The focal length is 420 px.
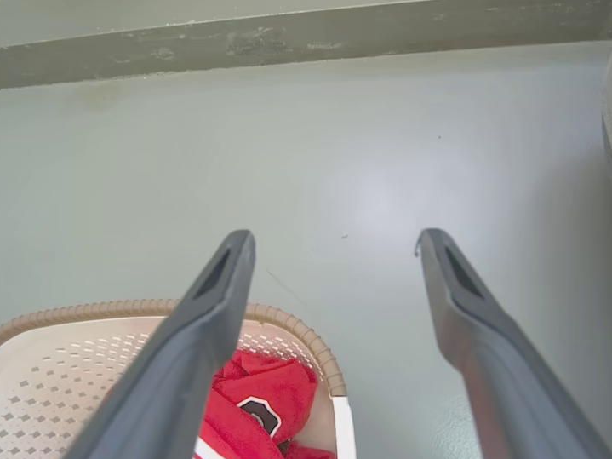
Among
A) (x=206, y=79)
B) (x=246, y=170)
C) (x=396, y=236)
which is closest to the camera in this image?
(x=396, y=236)

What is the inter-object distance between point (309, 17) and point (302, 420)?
1.428ft

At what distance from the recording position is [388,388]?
1.200 feet

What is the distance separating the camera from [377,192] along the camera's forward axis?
0.448 meters

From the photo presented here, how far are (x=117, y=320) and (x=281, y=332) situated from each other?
11.8cm

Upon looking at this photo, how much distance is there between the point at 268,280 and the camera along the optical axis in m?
0.435

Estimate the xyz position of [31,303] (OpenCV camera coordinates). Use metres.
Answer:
(-0.316, 0.085, 0.488)

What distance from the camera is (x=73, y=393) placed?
366 millimetres

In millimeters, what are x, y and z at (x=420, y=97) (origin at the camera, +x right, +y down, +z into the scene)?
(137, -159, 488)

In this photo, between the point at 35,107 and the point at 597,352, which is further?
the point at 35,107

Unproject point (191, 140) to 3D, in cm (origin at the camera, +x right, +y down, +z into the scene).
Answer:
(-14.7, -11.5, 53.8)

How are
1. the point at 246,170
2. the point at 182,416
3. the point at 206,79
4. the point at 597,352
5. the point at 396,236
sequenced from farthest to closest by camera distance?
the point at 206,79 > the point at 246,170 > the point at 396,236 > the point at 597,352 > the point at 182,416

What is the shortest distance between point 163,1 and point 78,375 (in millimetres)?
478

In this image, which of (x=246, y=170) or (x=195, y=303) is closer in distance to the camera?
(x=195, y=303)

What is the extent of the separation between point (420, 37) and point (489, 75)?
9.6cm

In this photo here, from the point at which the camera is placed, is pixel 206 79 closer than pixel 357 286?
No

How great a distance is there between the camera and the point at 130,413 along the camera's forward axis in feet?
0.208

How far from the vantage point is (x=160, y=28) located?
1.739ft

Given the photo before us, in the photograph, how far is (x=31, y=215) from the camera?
54.6cm

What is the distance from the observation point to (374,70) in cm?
52.1

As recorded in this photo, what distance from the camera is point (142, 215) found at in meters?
0.506

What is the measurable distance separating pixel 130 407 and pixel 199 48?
0.571 metres

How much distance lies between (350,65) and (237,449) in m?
0.448
